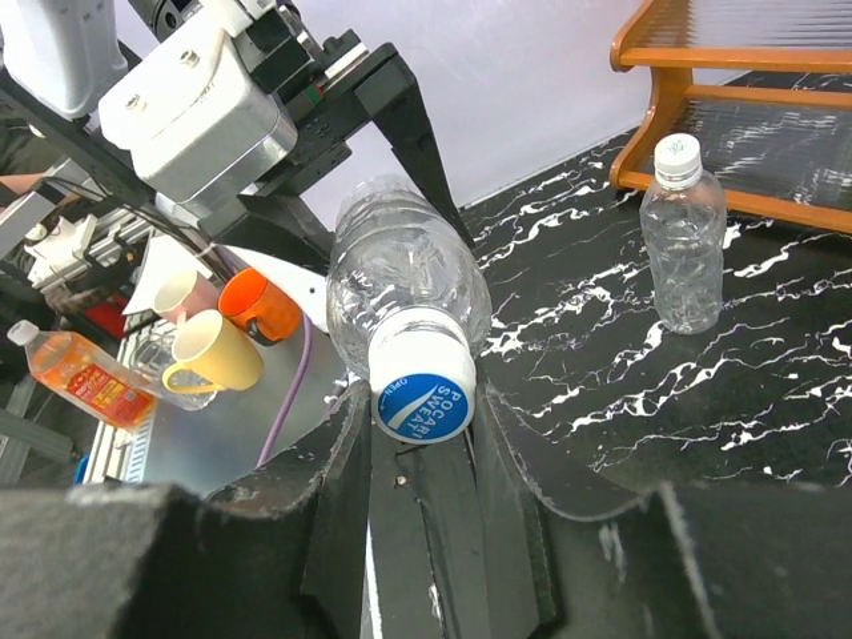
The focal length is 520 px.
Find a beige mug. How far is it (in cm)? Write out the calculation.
Location: (211, 349)
Edge pixels: (172, 352), (257, 352)
Apparent size = 257 - 172 = 85 px
Real size ≈ 10.7 cm
Depth = focal length × real size / apparent size = 520 × 10.7 / 85 = 65.5 cm
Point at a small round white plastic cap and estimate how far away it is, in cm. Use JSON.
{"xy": [21, 333], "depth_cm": 68.3}
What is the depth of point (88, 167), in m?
0.409
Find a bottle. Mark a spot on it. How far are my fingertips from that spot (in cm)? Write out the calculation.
Where the fingertips would meet: at (425, 393), depth ≈ 14.9 cm
Bottle: at (406, 293), depth ≈ 16.6 cm
Ahead = object depth - fingertip depth = 16.6 - 14.9 = 1.7 cm
Right of the fingertips ≈ -0.6 cm
Down from the fingertips ≈ -2.9 cm
Straight-line distance = √(ahead² + right² + down²) = √(1.7² + (-0.6)² + (-2.9)²) = 3.4 cm
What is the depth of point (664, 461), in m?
0.456
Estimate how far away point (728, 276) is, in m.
0.529
